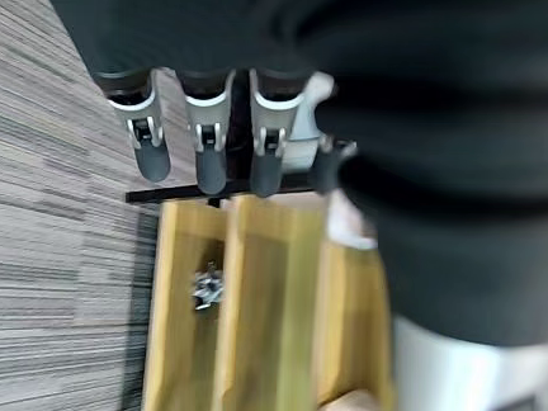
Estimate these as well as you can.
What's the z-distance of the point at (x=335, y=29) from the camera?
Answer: 0.057 m
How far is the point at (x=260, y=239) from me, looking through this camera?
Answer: 0.744 m
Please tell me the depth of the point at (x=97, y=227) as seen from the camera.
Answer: 0.765 m
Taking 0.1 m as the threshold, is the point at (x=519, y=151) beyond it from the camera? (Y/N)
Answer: N
